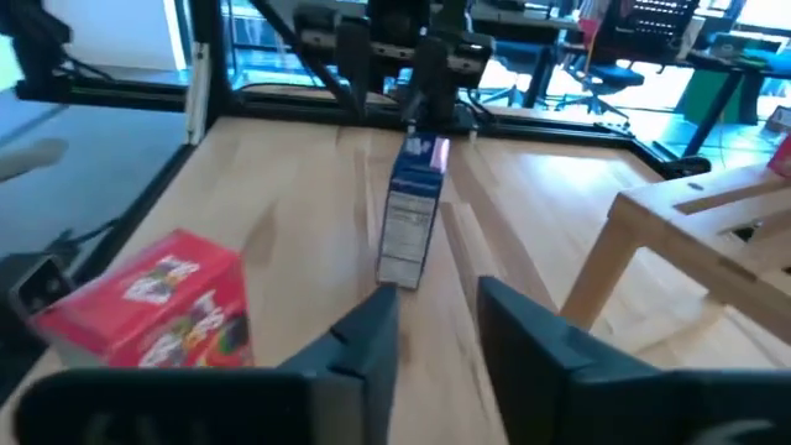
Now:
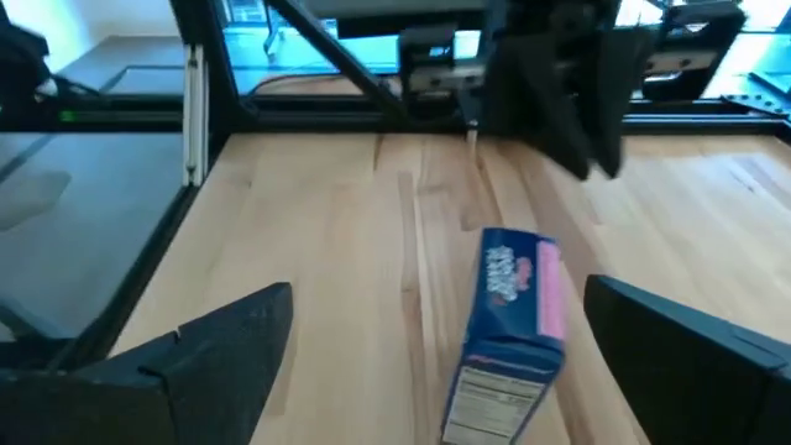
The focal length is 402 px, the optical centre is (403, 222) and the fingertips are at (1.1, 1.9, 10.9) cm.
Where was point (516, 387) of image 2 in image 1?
[419, 206]
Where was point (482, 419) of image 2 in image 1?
[403, 246]
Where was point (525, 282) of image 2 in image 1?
[427, 150]
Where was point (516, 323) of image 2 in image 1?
[419, 163]
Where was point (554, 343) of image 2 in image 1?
[438, 171]
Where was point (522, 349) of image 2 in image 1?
[422, 173]
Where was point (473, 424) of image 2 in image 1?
[398, 253]
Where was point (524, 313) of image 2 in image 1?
[424, 159]
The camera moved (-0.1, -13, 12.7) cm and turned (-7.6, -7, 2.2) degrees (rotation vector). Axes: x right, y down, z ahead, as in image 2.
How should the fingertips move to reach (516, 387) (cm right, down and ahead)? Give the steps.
Match in image 1: (419, 206)
Lens distortion: small
Corrected for the turn = (419, 206) rotated by (7.6, 7, -2.2) degrees = (468, 150)
Shift in y = 150 - 387 = -237 px
Pixels from centre = 150 - 222 = -72 px
Depth = (focal length × move down - pixels from centre × move ahead) / shift = (402 × (-13) - (-72) × 12.7) / (-237) = (-5226 - (-914.4)) / (-237) = -4311.6 / (-237) = 18.2 cm
Right of the camera = (x - centre x) × depth / focal length = (516 - 403) × 18.2 / 402 = 5.1 cm
Down from the camera = (y - centre y) × depth / focal length = (387 - 222) × 18.2 / 402 = 7.5 cm
Offset = (right, down, depth) - fingertips = (5.1, 7.5, 18.2) - (1.1, 1.9, 10.9) = (4.0, 5.6, 7.3) cm
Between the fingers? no
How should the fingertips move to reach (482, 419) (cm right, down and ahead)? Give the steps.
Match in image 1: (403, 246)
Lens distortion: small
Corrected for the turn = (403, 246) rotated by (7.6, 7, -2.2) degrees = (452, 192)
Shift in y = 192 - 419 = -227 px
Pixels from centre = 192 - 222 = -30 px
Depth = (focal length × move down - pixels from centre × move ahead) / shift = (402 × (-13) - (-30) × 12.7) / (-227) = (-5226 - (-381)) / (-227) = -4845 / (-227) = 21.3 cm
Right of the camera = (x - centre x) × depth / focal length = (482 - 403) × 21.3 / 402 = 4.2 cm
Down from the camera = (y - centre y) × depth / focal length = (419 - 222) × 21.3 / 402 = 10.4 cm
Offset = (right, down, depth) - fingertips = (4.2, 10.4, 21.3) - (1.1, 1.9, 10.9) = (3.1, 8.5, 10.4) cm
Between the fingers? no
